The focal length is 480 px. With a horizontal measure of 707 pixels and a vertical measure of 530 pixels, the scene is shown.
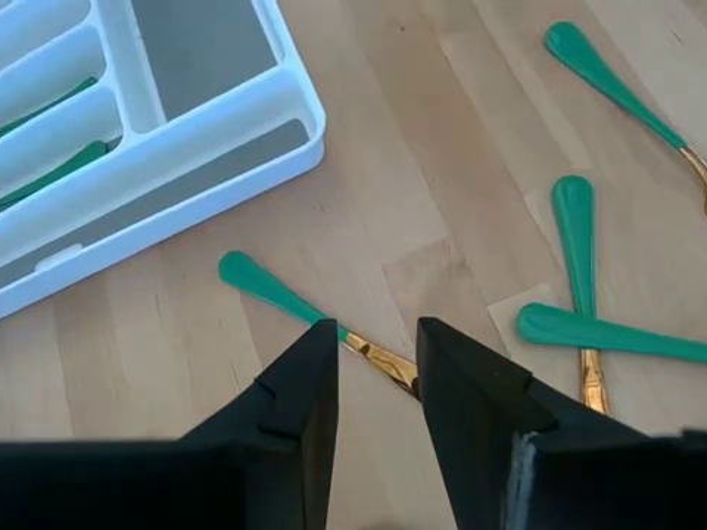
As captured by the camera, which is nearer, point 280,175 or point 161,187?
point 280,175

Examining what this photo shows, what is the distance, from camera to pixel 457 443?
0.267 feet

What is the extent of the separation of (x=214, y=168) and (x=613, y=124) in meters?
0.26

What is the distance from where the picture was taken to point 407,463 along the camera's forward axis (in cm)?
26.9

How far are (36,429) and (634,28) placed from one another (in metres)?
0.48

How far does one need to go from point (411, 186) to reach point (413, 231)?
3.1 cm

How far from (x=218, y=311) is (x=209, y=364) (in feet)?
0.11

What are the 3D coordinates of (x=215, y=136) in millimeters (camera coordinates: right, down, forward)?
(-94, -88, 323)

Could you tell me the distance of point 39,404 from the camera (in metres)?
0.32

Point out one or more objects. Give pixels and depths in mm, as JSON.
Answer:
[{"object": "fork", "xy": [666, 133], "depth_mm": 285}]

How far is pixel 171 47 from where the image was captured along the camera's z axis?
37.6cm

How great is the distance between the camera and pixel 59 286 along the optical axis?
0.33m

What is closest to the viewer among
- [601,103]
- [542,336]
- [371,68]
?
[542,336]

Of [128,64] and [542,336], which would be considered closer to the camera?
[542,336]

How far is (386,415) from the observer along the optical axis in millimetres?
277

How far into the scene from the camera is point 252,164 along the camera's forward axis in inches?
13.19

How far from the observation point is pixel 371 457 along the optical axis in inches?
10.75

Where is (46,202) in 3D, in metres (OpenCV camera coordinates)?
(-0.213, -0.043, 0.322)
